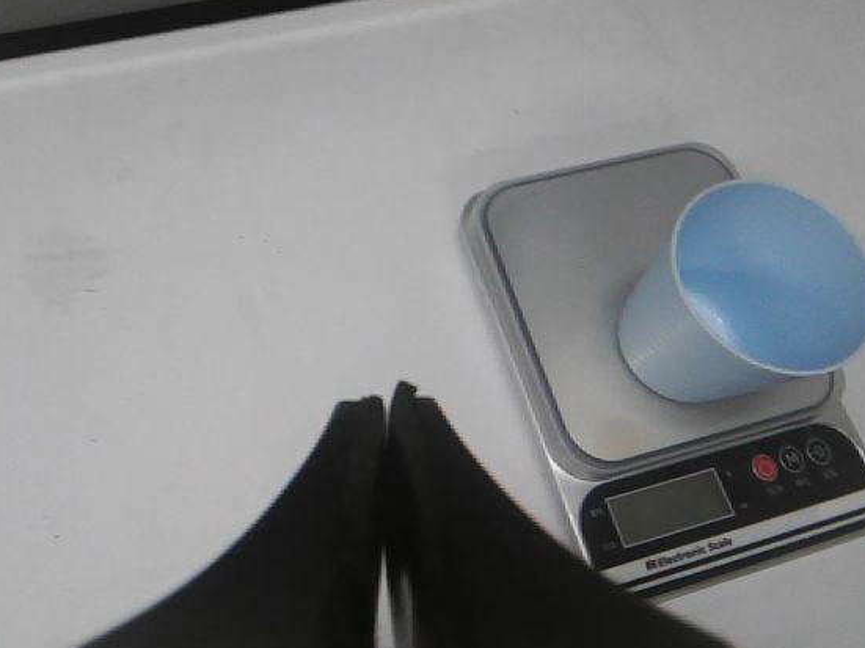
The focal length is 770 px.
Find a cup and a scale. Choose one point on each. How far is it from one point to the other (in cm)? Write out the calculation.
Cup: at (743, 291), depth ~ 32.3 cm
Scale: at (570, 261), depth ~ 35.3 cm
Difference in the image plane ~ 6.5 cm
Depth difference = 35.3 - 32.3 = 3.0 cm
Straight-line distance = sqrt(difference in the image plane**2 + depth difference**2) = sqrt(6.5**2 + 3.0**2) = 7.2 cm
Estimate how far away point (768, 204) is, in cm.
28.5
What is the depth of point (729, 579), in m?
0.329
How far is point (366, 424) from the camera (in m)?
0.105
